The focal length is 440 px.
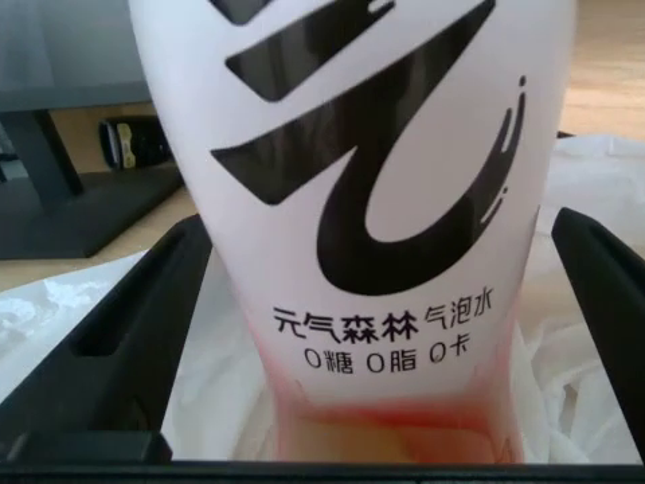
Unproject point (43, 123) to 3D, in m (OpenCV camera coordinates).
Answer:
(-0.245, -0.105, 0.405)

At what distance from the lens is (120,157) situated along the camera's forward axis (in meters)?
0.508

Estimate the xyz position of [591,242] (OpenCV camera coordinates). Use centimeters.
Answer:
(6.8, 0.0, 10.5)

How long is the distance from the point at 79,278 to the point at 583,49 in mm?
371

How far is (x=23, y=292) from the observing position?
29.4cm

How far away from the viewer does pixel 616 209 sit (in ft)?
0.885

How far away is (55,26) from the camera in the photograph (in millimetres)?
330

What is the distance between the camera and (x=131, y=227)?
0.362 m

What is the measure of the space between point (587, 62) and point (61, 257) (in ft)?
1.283

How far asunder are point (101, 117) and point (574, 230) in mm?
520

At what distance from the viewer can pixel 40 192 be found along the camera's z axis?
42.4 cm

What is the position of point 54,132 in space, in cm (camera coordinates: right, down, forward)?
(-24.3, -10.0, 41.7)

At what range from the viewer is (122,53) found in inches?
12.92

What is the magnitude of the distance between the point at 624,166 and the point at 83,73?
40.0 centimetres

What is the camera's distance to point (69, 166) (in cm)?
42.6

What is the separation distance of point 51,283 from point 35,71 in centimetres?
17.1

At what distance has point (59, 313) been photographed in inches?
10.58
